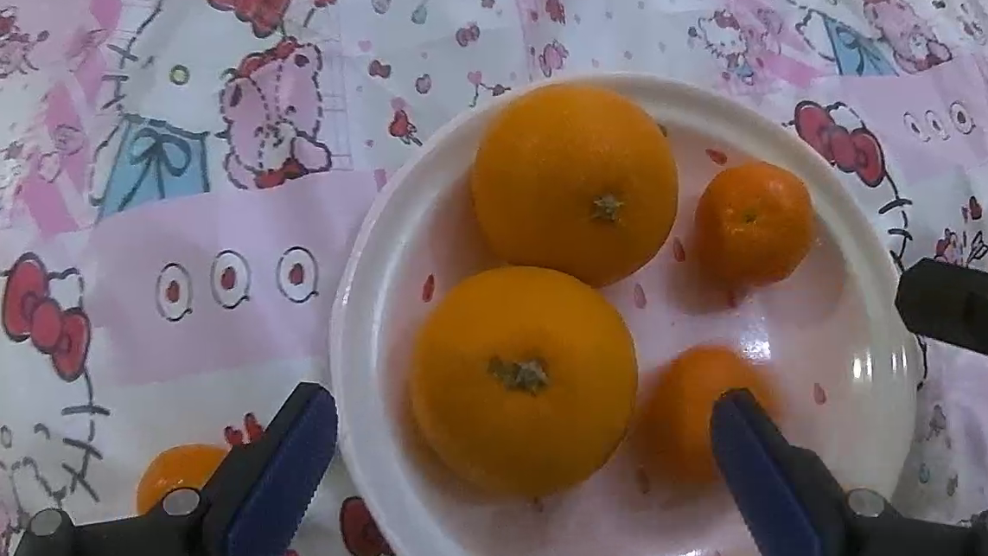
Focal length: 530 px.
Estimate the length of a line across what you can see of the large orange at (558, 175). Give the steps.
Real size ≈ 6.1 cm
Opposite edges: (477, 153), (676, 208)
Apparent size = sqrt((676 - 477)^2 + (208 - 153)^2) = 206 px
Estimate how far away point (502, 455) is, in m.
0.121
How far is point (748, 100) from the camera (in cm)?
20.6
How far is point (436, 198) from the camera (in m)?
0.169
